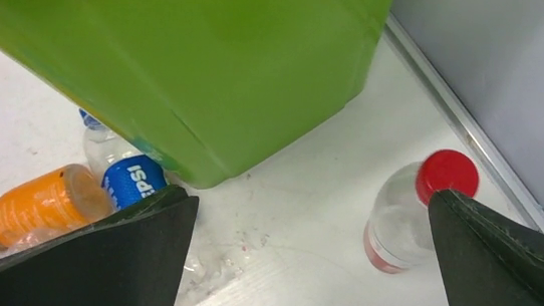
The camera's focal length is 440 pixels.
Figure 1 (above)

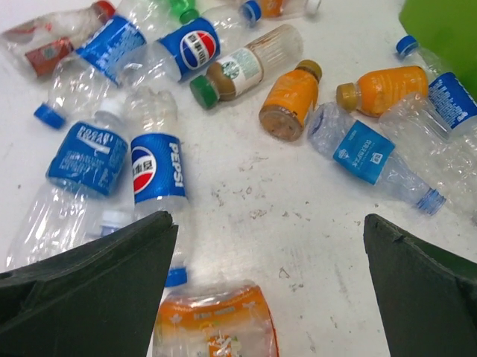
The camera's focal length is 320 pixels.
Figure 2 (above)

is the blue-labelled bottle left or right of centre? left
